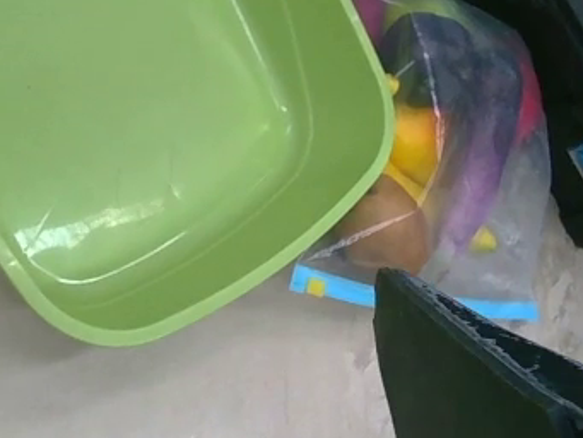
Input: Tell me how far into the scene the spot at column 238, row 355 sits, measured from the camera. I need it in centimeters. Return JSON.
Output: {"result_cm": 48.6}
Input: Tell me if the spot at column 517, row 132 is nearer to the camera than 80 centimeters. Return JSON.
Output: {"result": true}
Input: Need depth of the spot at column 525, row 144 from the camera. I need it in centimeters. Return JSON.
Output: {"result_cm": 55.6}
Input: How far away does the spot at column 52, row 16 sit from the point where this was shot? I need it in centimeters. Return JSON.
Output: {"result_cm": 43.6}
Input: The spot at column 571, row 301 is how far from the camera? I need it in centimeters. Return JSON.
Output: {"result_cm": 69.0}
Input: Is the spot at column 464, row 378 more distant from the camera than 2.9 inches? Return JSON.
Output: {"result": true}
